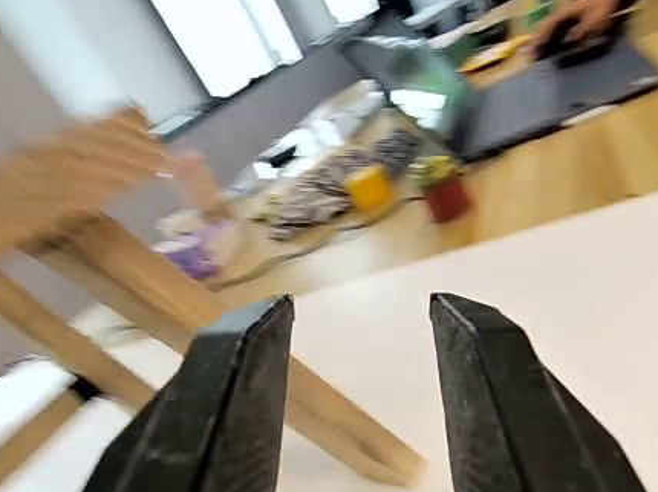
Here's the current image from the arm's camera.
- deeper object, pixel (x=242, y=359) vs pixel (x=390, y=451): pixel (x=390, y=451)
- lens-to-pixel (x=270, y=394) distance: 0.076 meters
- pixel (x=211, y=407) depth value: 0.059 meters
